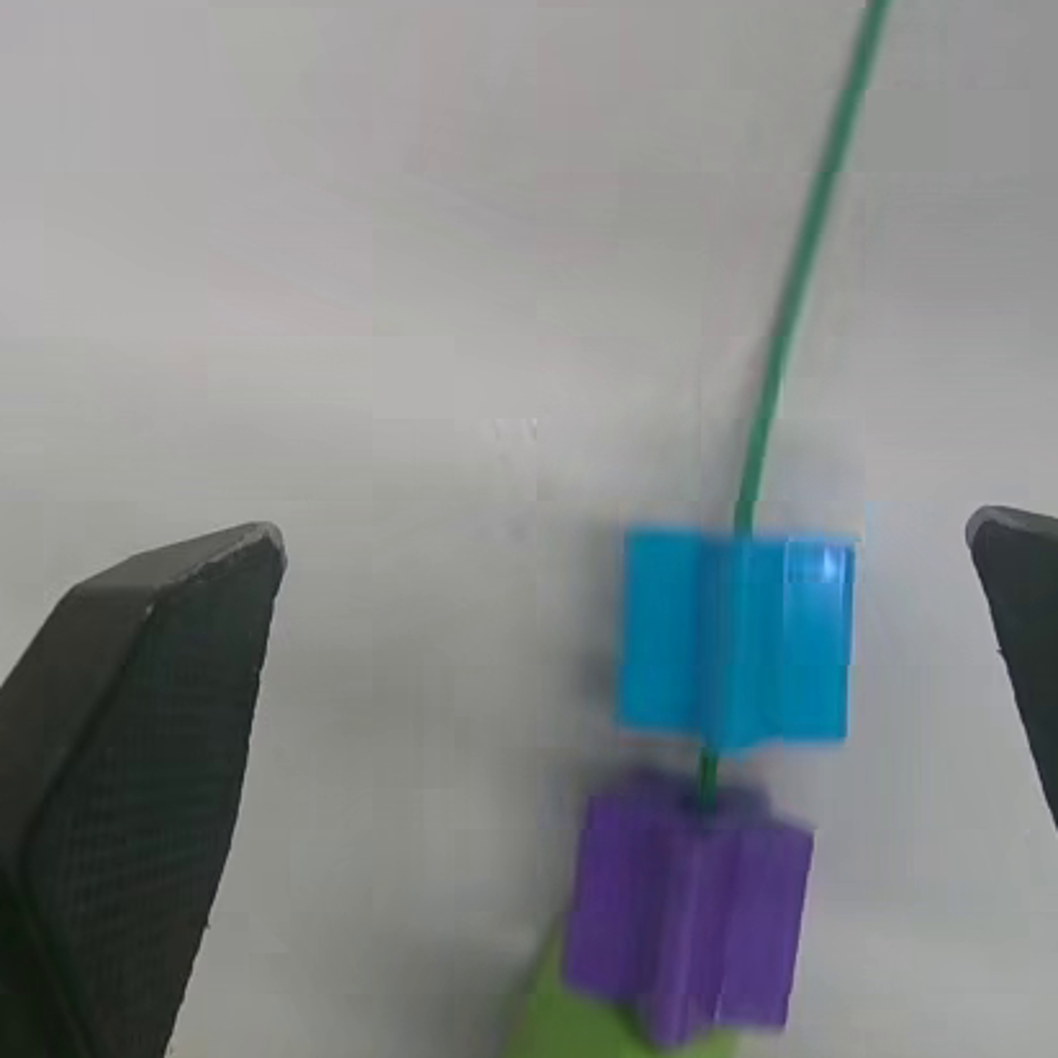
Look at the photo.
Query: How wide is the blue block at (733, 620), so I know how far to open the claw, in metres? Roughly is fine. Just the number.
Result: 0.03
Query: What distance separates the purple block at (686, 902) from the camera, in metres? Roughly is fine. Just the number.
Result: 0.13
Query: What's the camera depth reading for the blue block at (733, 620), in metres? Roughly is fine. Just the number.
Result: 0.13
